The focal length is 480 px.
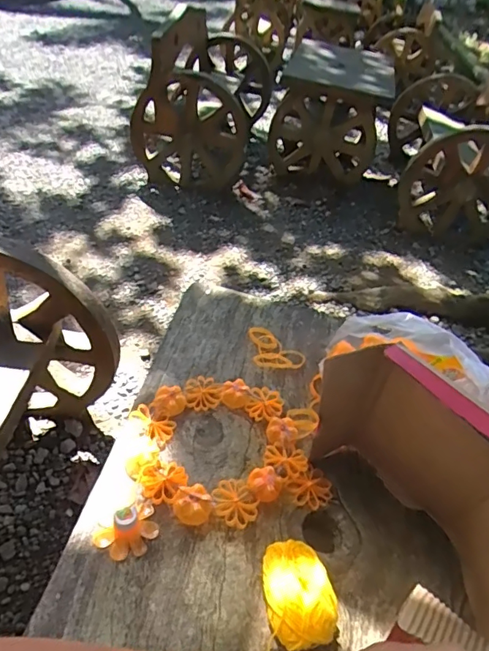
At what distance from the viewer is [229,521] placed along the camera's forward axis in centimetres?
62.8

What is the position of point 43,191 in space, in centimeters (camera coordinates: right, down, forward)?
(-109.9, -73.1, 259.5)

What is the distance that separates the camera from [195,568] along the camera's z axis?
23.45 inches

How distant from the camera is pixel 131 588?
0.56 metres

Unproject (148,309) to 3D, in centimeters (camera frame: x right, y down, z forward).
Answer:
(-42.3, -6.9, 210.5)

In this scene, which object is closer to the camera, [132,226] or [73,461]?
[73,461]

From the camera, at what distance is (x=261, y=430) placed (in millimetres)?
758

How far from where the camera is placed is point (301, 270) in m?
2.46

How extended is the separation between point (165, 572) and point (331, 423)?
0.27 metres

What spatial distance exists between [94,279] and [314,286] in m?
1.06

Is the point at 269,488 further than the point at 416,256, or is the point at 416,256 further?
the point at 416,256

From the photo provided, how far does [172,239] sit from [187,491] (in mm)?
2096

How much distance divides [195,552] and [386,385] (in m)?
0.32

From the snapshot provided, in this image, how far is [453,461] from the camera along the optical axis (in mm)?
575

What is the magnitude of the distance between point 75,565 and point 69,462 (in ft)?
3.15

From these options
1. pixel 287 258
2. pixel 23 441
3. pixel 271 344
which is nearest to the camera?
pixel 271 344

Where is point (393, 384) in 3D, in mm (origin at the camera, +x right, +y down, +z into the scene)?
(173, 69, 561)

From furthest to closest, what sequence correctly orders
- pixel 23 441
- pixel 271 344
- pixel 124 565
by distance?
pixel 23 441 > pixel 271 344 > pixel 124 565

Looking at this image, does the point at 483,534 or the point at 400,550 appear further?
the point at 400,550

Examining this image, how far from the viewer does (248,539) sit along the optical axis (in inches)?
25.00

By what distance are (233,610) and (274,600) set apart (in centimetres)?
5.1

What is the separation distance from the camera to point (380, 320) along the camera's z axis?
84.1cm

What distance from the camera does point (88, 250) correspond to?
2.33 meters
